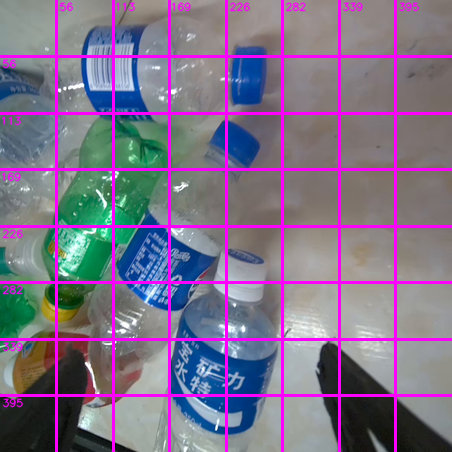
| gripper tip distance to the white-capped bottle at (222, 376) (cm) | 5.3 |
